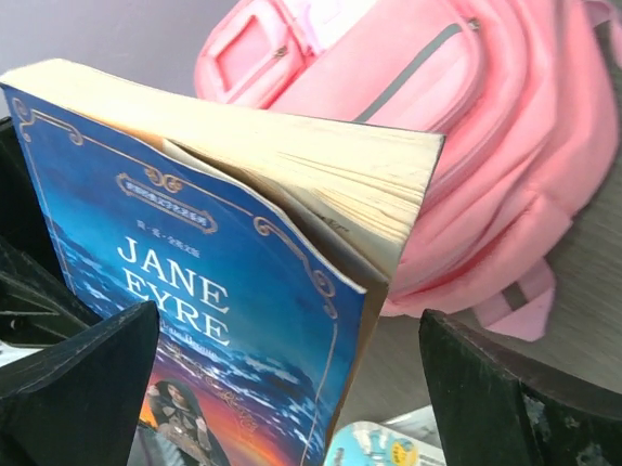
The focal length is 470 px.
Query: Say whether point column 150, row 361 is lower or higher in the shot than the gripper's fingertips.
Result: lower
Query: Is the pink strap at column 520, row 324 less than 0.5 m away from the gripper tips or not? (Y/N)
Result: Y
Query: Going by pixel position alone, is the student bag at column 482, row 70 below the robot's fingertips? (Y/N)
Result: N
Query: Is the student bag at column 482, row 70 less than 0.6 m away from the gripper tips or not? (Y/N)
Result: Y
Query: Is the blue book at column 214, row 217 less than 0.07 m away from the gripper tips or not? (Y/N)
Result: Y
